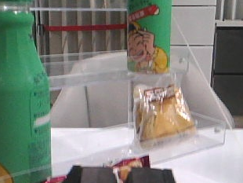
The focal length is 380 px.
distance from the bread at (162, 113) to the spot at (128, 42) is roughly 12.9 centimeters
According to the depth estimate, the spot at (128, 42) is 57.4 centimeters from the camera.
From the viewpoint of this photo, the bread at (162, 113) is 50.7 centimeters away.
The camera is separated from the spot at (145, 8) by 53.7 centimeters.
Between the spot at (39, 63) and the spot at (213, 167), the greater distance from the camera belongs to the spot at (213, 167).
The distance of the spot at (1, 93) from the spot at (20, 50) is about 4.4 centimeters.
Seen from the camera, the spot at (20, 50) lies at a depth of 36.8 centimeters.
